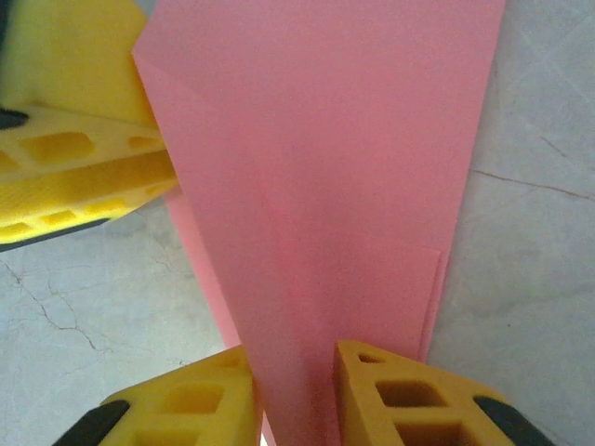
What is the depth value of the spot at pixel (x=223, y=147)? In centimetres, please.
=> About 10.1cm
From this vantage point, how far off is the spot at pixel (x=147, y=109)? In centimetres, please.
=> About 6.6cm
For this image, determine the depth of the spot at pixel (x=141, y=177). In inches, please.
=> About 3.5in
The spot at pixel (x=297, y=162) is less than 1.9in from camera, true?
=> No
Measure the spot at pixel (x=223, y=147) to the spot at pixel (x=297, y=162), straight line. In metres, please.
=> About 0.021m
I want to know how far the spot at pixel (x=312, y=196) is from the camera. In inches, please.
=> About 4.0in
